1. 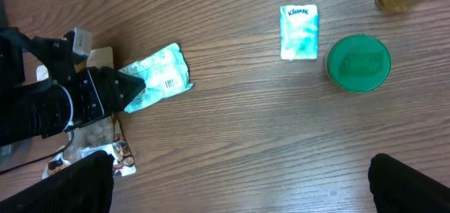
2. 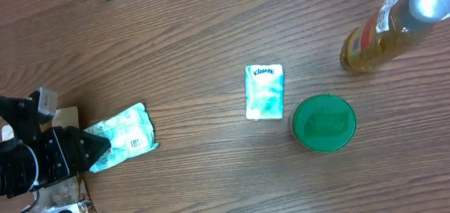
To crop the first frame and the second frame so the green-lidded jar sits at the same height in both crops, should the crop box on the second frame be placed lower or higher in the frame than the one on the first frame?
Lower.
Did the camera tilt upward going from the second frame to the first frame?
No.
